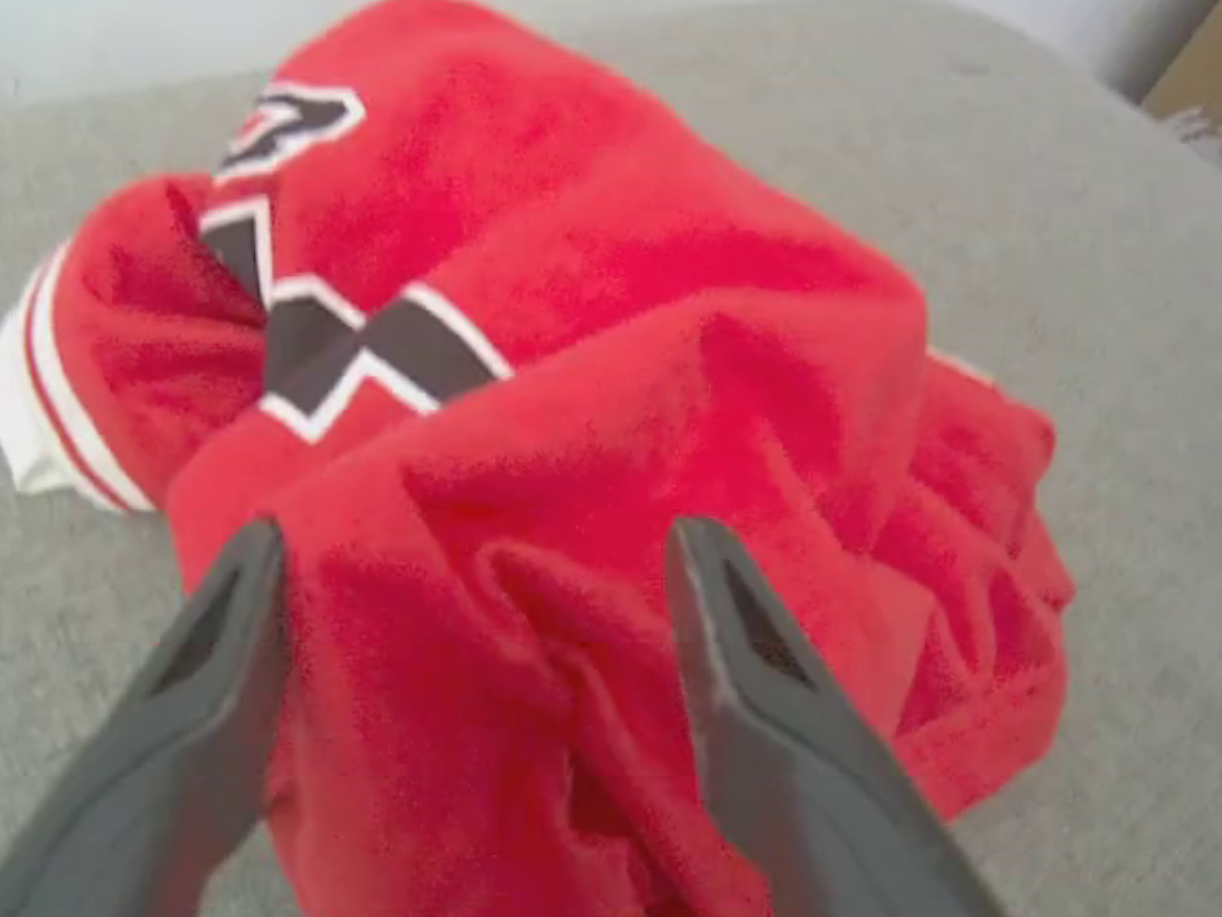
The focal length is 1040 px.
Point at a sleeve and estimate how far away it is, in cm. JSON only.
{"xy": [115, 377], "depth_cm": 18.5}
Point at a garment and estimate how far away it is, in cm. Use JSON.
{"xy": [474, 335], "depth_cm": 15.5}
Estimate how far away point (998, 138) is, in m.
0.423
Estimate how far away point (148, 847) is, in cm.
7.0
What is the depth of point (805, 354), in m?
0.147
